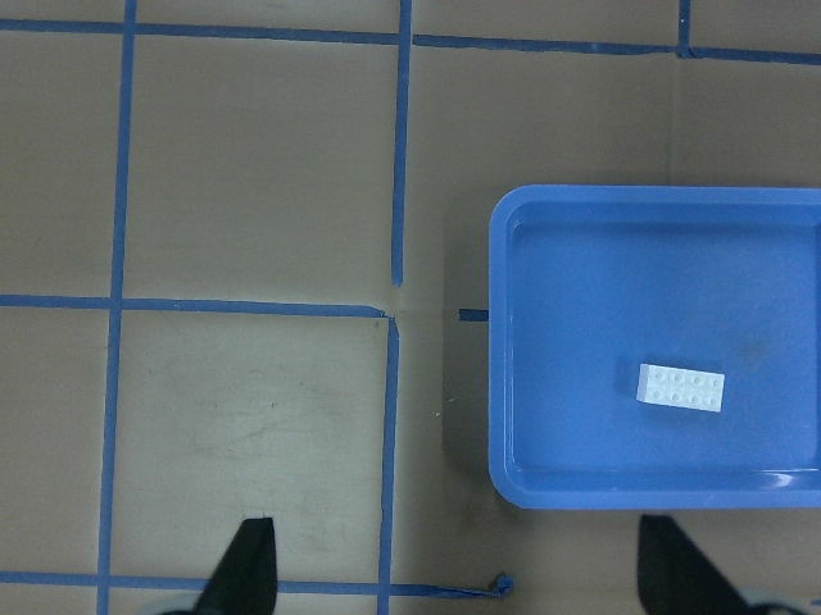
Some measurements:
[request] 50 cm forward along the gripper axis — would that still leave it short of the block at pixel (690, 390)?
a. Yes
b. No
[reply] b
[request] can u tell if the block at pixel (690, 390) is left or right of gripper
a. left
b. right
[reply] b
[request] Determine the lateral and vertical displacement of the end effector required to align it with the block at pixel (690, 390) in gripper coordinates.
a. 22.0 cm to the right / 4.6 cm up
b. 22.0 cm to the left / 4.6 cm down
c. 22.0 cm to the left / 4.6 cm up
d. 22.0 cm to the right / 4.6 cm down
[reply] d
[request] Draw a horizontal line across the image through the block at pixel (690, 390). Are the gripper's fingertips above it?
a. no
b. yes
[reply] a
